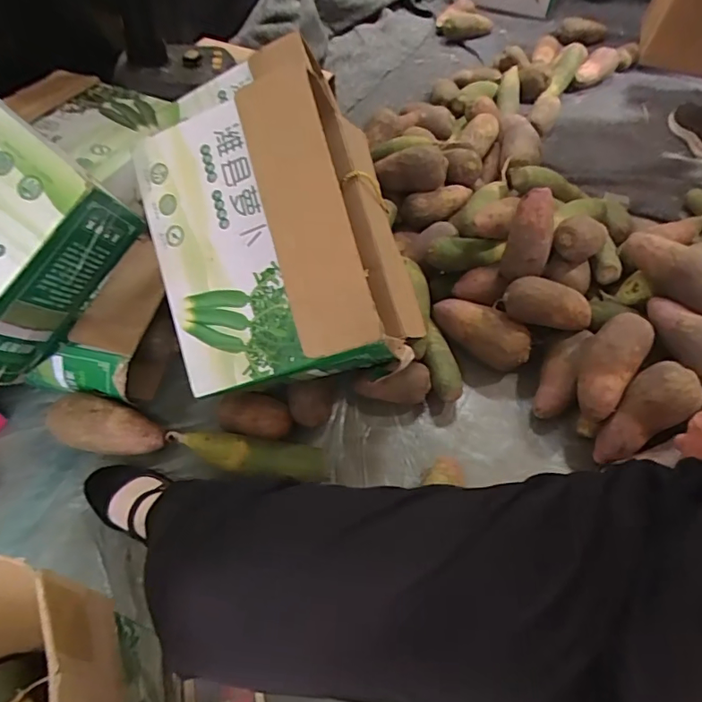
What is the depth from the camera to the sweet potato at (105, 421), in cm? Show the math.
Edge pixels: (46, 413), (164, 440)
Actual size parallel to the image plane ~ 17.6 cm
Size in the image = sqrt((164 - 46)**2 + (440 - 413)**2) = 121 px
Focal length ~ 510 px
Depth = focal length * actual size / size in the image = 510 * 17.6 / 121 = 74.2 cm
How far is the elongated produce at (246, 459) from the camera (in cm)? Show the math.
Edge pixels: (166, 439), (326, 462)
Actual size parallel to the image plane ~ 22.3 cm
Size in the image = sqrt((326 - 166)**2 + (462 - 439)**2) = 162 px
Depth = focal length * actual size / size in the image = 510 * 22.3 / 162 = 70.2 cm
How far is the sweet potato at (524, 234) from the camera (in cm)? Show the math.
Edge pixels: (541, 187), (517, 278)
Actual size parallel to the image plane ~ 14.7 cm
Size in the image = sqrt((541 - 517)**2 + (278 - 187)**2) = 94 px
Depth = focal length * actual size / size in the image = 510 * 14.7 / 94 = 79.8 cm
